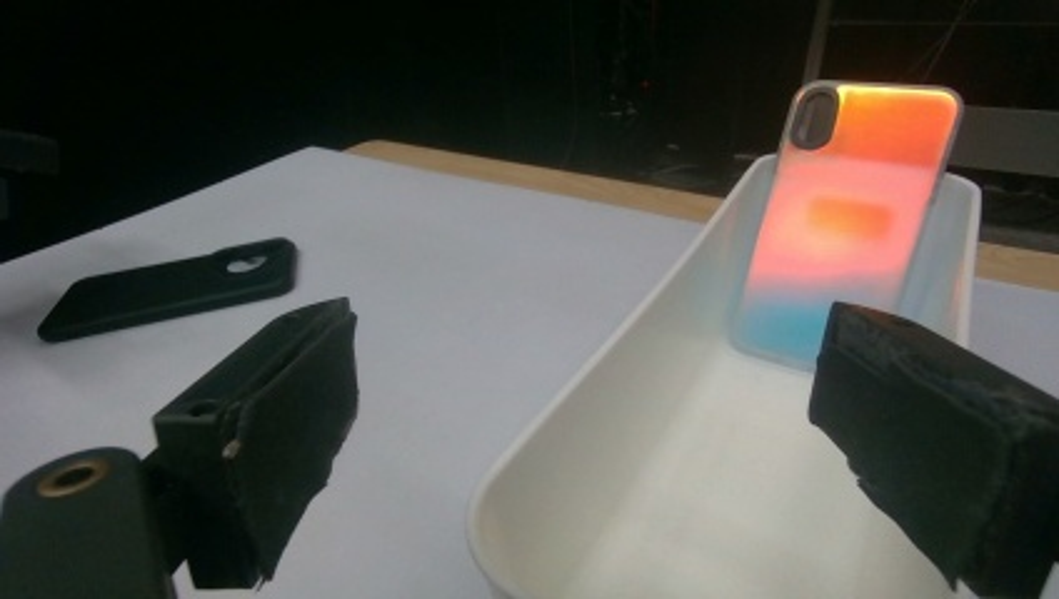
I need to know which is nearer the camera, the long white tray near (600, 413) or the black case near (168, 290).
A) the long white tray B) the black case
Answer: A) the long white tray
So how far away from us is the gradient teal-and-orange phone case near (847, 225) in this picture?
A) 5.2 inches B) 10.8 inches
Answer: B) 10.8 inches
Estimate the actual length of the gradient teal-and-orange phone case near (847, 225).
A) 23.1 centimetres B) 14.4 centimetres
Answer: B) 14.4 centimetres
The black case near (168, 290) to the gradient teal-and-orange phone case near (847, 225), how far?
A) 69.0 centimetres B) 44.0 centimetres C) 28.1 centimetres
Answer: B) 44.0 centimetres
